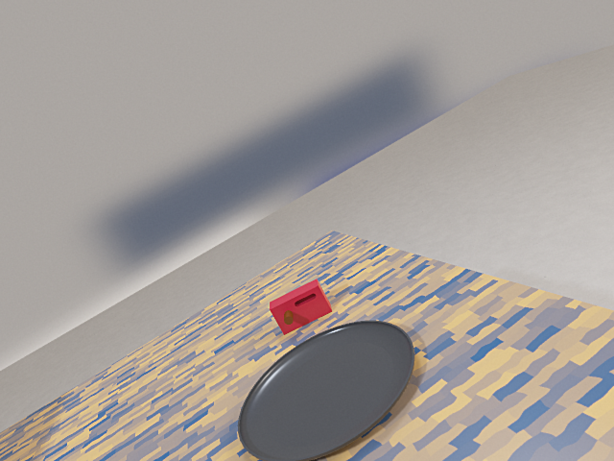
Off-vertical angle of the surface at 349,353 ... 90 degrees
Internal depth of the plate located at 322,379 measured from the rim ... 1.0 cm
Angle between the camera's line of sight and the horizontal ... 14 degrees
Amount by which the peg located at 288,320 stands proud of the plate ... 1.7 cm
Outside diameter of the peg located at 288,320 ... 1.1 cm
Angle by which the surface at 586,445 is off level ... 0 degrees
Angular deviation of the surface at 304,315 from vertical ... 0 degrees
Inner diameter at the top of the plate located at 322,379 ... 16.9 cm
